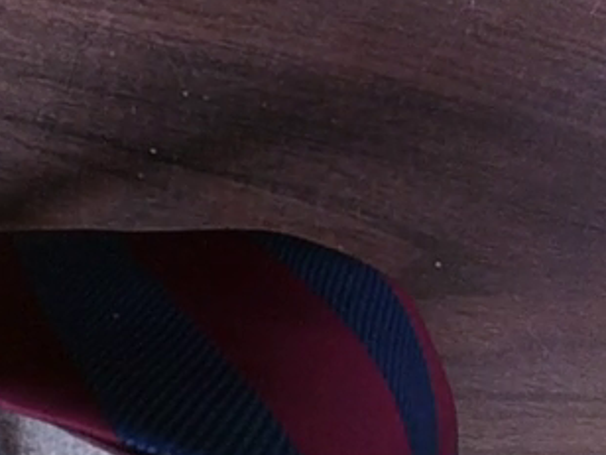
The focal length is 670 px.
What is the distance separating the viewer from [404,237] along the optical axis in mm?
175

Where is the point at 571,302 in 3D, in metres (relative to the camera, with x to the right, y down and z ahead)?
(0.077, 0.023, 0.181)

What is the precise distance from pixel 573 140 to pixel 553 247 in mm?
31

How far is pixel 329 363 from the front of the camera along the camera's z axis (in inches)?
4.20

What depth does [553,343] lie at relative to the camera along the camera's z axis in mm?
182

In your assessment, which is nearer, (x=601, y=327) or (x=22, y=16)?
(x=22, y=16)

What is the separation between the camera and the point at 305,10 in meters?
0.168

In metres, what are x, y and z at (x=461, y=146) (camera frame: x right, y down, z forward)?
(0.042, -0.021, 0.175)

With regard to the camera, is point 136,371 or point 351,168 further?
point 351,168

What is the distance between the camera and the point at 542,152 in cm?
17.7

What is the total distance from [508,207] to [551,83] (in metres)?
0.037

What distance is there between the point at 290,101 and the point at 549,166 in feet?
0.244

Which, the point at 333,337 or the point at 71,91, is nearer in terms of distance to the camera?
the point at 333,337

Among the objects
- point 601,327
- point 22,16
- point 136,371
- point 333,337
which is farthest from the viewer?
point 601,327

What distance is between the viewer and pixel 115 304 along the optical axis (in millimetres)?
106

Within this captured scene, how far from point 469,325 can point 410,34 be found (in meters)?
0.081

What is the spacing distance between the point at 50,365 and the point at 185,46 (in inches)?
4.00

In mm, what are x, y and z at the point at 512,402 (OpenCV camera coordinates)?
(59, 51, 182)

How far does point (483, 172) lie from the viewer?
17.6cm

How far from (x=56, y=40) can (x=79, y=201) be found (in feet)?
0.140

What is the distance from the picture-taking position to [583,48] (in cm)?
17.5

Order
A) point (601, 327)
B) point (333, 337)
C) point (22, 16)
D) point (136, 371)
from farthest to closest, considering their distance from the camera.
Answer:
1. point (601, 327)
2. point (22, 16)
3. point (333, 337)
4. point (136, 371)

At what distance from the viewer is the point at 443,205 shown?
17.6 centimetres
